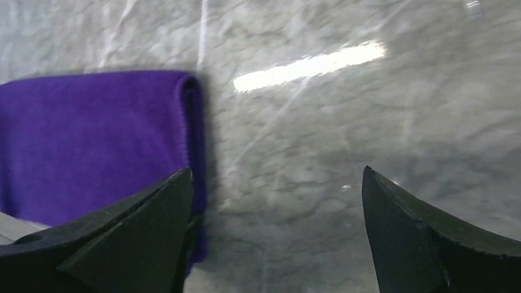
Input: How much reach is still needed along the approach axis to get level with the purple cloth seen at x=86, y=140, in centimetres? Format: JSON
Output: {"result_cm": 10.0}
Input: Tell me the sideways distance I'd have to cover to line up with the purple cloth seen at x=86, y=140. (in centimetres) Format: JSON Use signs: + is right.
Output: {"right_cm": -16.6}
